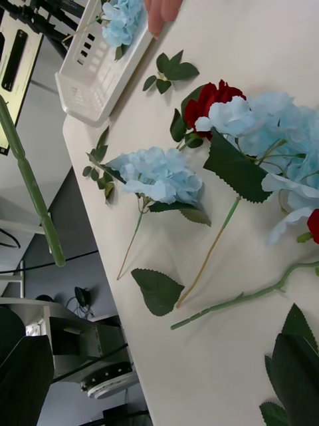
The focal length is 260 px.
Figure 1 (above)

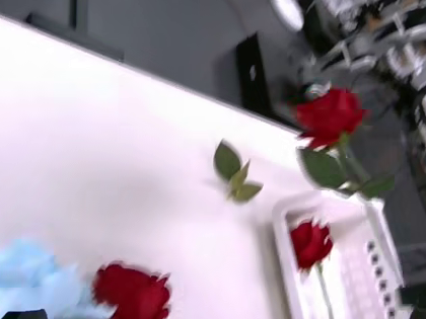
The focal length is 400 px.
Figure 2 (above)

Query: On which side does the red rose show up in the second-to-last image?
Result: right
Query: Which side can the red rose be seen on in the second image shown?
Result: left
